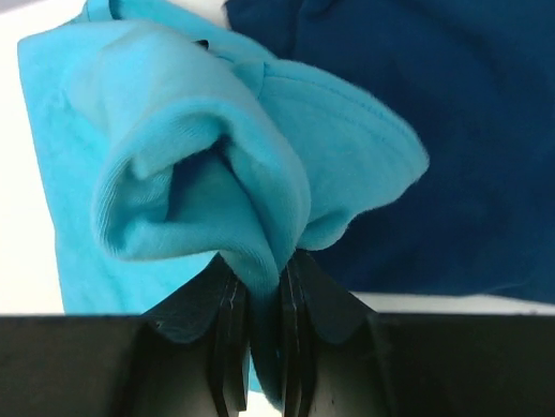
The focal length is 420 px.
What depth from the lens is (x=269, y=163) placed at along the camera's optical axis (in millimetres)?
98

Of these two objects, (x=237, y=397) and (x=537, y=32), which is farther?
(x=537, y=32)

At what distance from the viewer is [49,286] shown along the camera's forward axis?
0.28 meters

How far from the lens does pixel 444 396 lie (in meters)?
0.03

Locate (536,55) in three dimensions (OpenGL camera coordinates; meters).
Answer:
(0.145, 0.086, -0.234)

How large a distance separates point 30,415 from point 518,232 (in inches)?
10.64

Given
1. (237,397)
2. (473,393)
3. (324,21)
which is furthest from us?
(324,21)

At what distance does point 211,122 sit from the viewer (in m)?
0.09

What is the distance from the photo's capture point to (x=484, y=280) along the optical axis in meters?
0.26

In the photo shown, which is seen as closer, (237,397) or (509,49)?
(237,397)

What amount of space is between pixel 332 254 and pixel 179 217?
169 mm

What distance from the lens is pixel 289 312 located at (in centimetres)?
8.3

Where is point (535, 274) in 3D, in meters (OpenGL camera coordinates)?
(0.152, -0.039, -0.254)

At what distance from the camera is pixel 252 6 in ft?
0.80

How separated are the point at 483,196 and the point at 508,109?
0.05 metres

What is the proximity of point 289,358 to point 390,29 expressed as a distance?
20.5 centimetres

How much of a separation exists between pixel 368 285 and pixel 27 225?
0.728ft

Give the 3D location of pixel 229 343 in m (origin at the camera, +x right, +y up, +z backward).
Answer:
(-0.008, -0.024, -0.076)

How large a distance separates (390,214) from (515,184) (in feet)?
0.24

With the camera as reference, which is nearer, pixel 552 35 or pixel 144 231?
pixel 144 231

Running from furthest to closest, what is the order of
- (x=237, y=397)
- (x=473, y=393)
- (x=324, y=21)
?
(x=324, y=21) → (x=237, y=397) → (x=473, y=393)

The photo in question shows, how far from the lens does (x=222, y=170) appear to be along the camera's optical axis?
106 millimetres

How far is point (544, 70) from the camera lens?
0.23m
